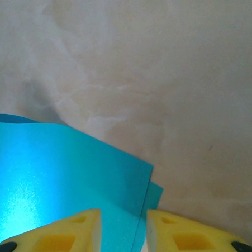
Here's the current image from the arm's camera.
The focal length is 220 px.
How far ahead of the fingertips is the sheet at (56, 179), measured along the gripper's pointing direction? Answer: About 2.2 cm
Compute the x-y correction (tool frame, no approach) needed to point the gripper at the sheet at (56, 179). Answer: 3.4 cm left / 0.5 cm up
